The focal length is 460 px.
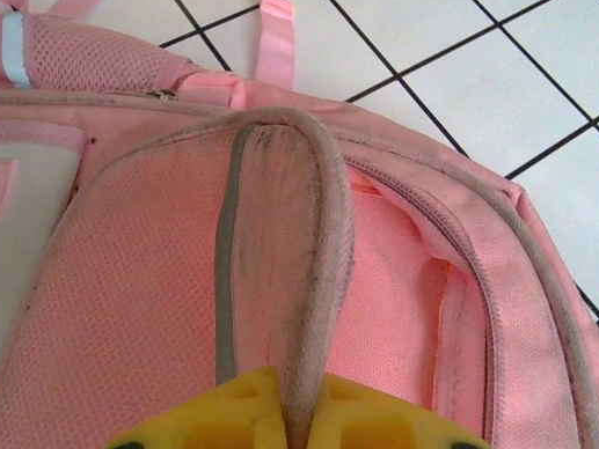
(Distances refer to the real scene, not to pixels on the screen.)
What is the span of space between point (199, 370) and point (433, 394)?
0.324ft

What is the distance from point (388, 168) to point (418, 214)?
23 millimetres

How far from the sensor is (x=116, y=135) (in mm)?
223

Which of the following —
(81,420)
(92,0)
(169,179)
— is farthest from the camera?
(92,0)

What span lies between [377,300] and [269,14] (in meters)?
0.228

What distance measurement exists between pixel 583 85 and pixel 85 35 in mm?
336

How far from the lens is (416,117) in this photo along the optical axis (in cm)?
31.2

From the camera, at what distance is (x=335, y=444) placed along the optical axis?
0.214 ft

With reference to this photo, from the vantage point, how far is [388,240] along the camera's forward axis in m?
0.212

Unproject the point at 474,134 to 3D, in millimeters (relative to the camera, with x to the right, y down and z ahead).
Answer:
(117, -60, 313)

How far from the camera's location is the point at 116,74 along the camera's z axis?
23.6 centimetres

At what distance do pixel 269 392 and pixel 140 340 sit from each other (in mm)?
105

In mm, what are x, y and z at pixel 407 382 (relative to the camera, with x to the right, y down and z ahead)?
(46, 67, 196)

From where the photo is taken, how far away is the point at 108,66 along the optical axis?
0.235 m

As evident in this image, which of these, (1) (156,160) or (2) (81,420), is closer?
(2) (81,420)

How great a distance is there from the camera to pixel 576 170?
0.313m

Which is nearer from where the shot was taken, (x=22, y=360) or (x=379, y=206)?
(x=22, y=360)

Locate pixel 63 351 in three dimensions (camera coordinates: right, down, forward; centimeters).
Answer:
(-9.1, 4.9, 17.0)

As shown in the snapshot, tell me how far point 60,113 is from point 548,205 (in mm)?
294

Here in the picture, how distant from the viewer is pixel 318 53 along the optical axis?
32.2 centimetres

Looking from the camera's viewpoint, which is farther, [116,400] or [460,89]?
[460,89]

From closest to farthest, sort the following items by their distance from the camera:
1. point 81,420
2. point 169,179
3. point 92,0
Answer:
1. point 81,420
2. point 169,179
3. point 92,0

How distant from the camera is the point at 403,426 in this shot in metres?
0.071
